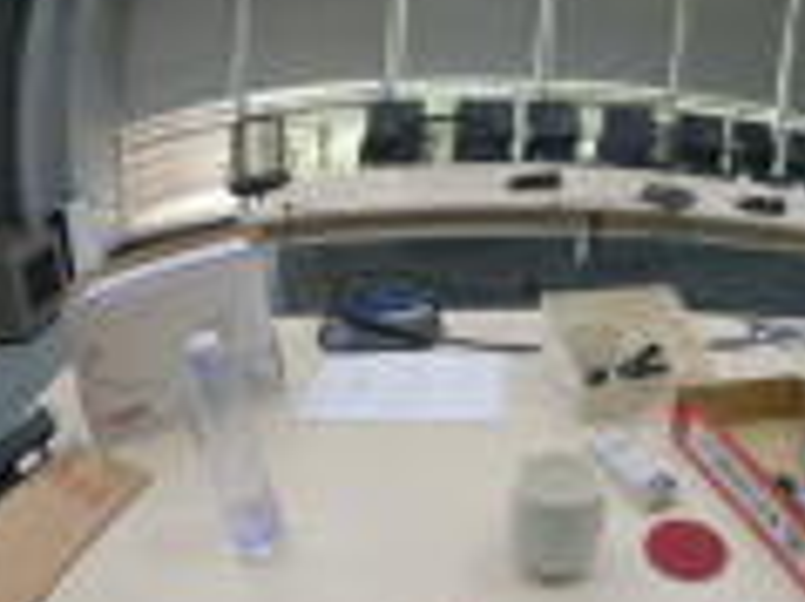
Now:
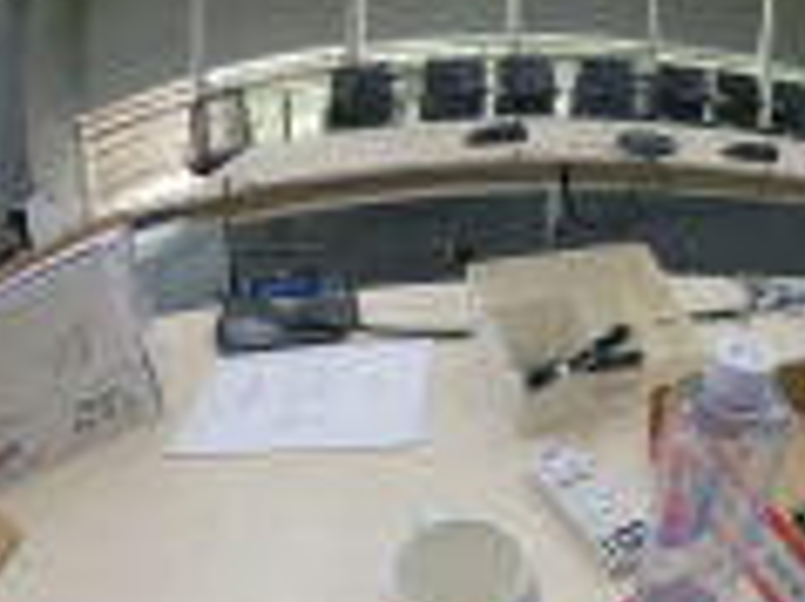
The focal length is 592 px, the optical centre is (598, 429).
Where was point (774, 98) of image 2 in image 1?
[787, 147]
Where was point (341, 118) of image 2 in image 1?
[378, 152]
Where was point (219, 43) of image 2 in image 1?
[260, 68]
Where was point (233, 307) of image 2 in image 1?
[334, 316]
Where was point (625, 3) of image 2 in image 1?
[649, 51]
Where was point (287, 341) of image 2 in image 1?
[380, 346]
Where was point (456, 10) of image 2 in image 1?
[489, 51]
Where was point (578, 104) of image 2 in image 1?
[601, 149]
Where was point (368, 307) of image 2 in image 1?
[450, 324]
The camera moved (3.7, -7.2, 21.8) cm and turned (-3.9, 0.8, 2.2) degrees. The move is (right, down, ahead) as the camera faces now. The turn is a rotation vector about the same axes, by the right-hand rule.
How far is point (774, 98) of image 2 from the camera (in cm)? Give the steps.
Same point in image 1: (787, 147)
Lens distortion: too large to triangulate
Depth ≈ 544.1 cm
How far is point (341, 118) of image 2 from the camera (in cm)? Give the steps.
Same point in image 1: (378, 152)
Lens distortion: too large to triangulate
Depth ≈ 389.9 cm
